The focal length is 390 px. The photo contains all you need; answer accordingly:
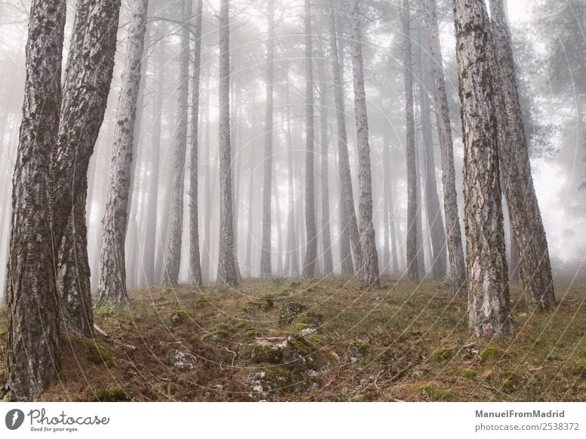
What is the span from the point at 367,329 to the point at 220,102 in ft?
32.0

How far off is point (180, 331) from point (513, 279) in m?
12.9

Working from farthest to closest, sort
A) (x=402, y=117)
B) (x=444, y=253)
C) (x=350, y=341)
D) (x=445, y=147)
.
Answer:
(x=402, y=117), (x=444, y=253), (x=445, y=147), (x=350, y=341)

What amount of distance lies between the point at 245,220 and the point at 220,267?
1529 inches

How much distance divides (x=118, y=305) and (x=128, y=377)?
345cm

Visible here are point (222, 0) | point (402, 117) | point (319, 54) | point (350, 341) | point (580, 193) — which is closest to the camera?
point (350, 341)

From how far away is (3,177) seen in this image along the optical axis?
96.7 feet

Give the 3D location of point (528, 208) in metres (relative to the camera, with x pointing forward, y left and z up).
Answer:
(8.25, -5.02, 0.23)

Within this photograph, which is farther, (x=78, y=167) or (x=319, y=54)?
(x=319, y=54)

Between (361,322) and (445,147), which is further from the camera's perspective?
(445,147)

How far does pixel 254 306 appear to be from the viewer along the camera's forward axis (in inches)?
327

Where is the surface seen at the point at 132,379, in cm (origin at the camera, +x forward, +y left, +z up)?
(464, 193, -193)

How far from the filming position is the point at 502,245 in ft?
19.0

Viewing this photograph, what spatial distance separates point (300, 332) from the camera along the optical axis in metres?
6.83

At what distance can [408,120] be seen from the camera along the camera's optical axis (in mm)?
15510

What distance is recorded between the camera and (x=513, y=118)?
861cm

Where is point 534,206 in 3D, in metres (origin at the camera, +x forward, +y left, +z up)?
(8.39, -5.23, 0.29)

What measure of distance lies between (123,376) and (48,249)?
5.76ft

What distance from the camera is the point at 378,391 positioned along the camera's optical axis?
4.76 metres

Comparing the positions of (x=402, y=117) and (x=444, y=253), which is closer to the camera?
(x=444, y=253)

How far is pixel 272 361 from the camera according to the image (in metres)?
5.53

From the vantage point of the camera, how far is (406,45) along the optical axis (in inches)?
656

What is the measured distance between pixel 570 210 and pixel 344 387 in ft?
128
